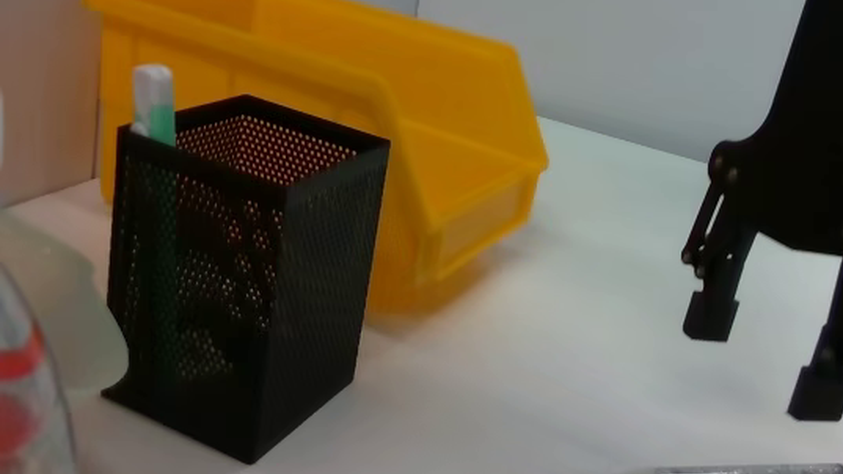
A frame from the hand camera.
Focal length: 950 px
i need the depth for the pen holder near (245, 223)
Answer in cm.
I'd estimate 32.3 cm.

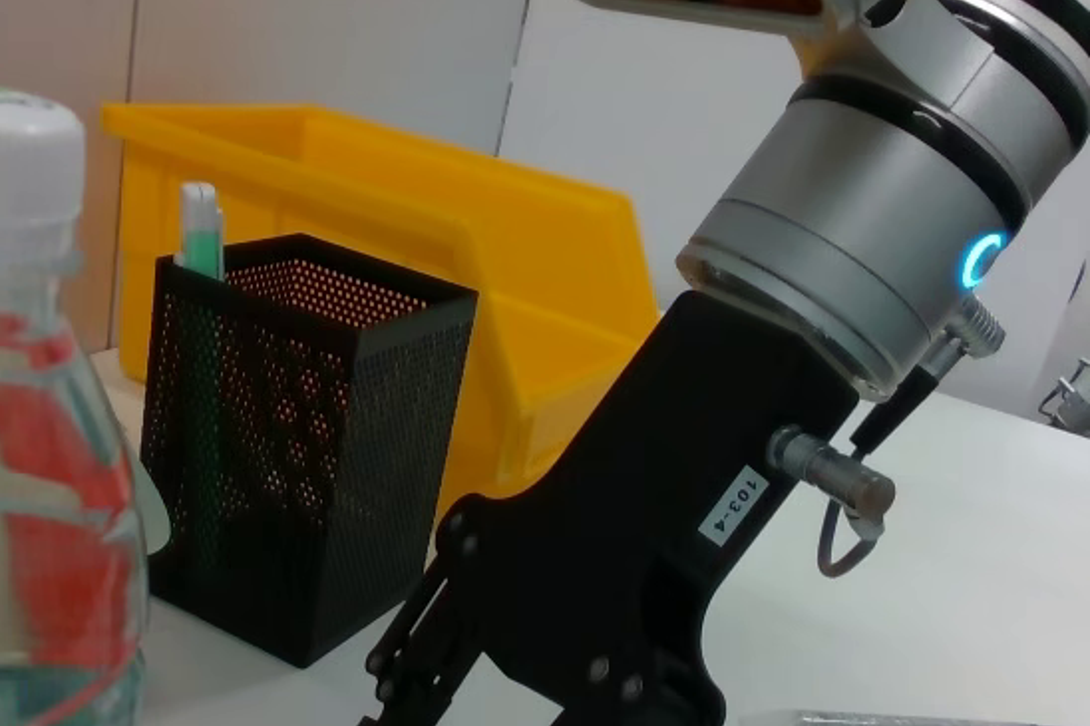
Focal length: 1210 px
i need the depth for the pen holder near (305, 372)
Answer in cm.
I'd estimate 33.6 cm.

